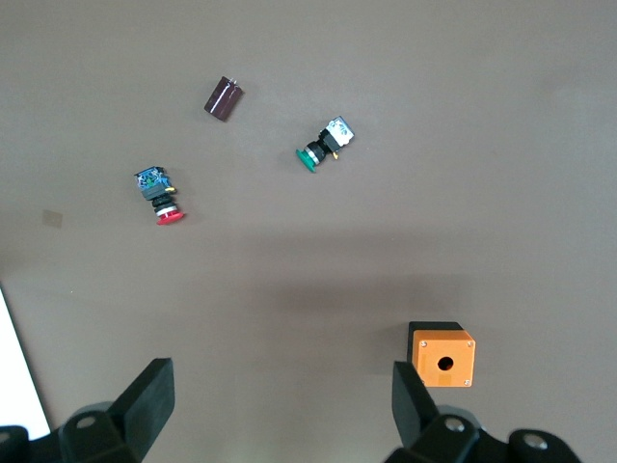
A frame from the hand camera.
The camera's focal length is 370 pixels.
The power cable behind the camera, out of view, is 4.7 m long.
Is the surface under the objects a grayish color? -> Yes, the surface is a grayish color.
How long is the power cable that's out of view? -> 4.7 m
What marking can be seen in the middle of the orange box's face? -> A round black hole
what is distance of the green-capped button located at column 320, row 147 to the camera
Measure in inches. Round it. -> Approximately 20 inches.
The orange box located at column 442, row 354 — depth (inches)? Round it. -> Approximately 20 inches.
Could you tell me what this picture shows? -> Two push-button switches, a dark purple cylinder-like piece and an orange box with a black back lie on a plain grayish surface, with black gripper fingers at the bottom edge.
